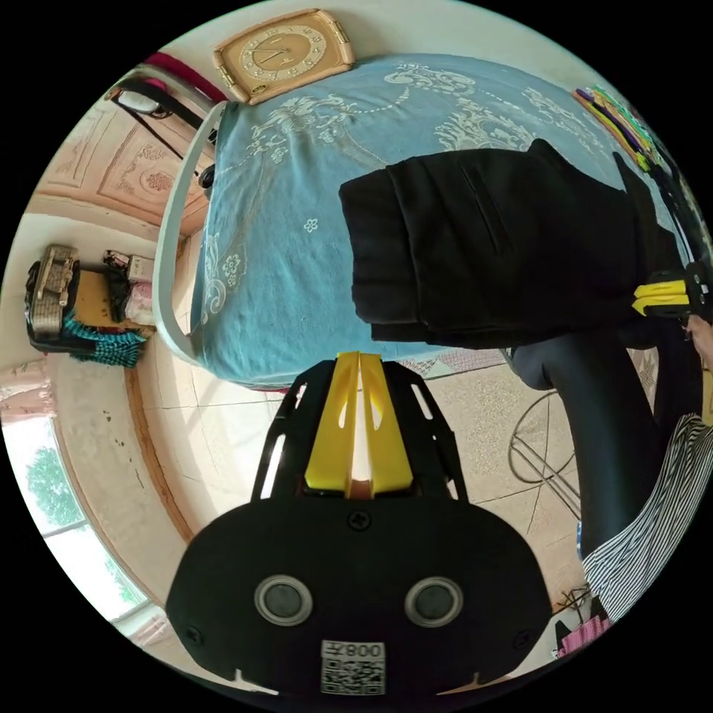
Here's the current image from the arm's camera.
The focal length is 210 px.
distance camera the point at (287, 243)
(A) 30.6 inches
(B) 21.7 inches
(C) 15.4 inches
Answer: C
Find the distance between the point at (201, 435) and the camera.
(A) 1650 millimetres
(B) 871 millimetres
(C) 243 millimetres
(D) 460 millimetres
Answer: A
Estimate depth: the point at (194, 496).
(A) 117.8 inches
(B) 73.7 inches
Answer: B
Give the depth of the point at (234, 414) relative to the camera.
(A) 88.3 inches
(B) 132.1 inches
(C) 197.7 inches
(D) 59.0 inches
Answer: D
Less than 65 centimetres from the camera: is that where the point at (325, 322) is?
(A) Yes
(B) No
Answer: A
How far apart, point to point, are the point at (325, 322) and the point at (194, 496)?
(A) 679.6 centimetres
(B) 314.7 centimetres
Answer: B
